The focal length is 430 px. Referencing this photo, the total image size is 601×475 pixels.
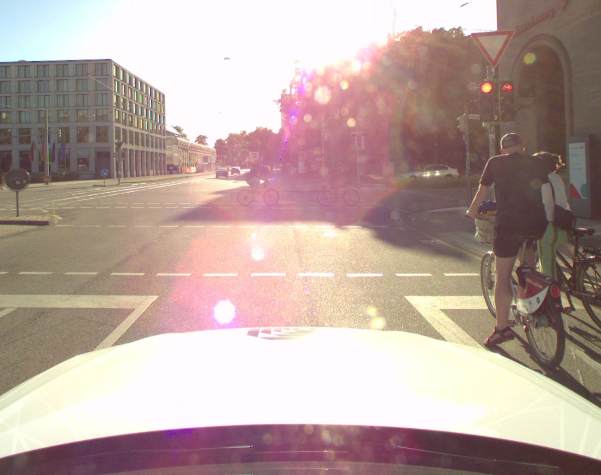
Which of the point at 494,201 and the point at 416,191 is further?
the point at 416,191

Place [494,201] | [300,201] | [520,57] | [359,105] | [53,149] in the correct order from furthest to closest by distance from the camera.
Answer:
[53,149]
[359,105]
[300,201]
[520,57]
[494,201]

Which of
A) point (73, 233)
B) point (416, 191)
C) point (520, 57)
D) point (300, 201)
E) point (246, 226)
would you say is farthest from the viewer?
point (416, 191)

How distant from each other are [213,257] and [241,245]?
1.17 metres

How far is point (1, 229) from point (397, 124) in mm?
37199

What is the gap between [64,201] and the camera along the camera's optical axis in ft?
67.5

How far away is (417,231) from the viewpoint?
10510mm

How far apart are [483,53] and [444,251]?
3.87 metres

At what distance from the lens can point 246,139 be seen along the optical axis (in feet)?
243

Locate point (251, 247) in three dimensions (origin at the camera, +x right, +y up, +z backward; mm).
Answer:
(-999, -177, -8537)

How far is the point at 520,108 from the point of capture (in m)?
13.5

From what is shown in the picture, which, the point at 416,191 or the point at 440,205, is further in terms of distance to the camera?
the point at 416,191

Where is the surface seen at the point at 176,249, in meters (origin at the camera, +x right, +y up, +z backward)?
(-2.40, -0.22, -8.22)

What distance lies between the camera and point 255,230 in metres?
10.7

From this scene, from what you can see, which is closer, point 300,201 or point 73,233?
point 73,233

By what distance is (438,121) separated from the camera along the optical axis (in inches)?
1685

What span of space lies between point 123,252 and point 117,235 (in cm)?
193

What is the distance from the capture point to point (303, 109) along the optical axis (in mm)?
47786

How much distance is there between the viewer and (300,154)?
6568 cm

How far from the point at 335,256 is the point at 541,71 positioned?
10.7 m

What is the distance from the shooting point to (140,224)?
11811 millimetres

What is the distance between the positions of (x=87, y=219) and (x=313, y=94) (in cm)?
3639

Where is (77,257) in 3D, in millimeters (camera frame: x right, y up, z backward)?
(-3865, -346, -7317)
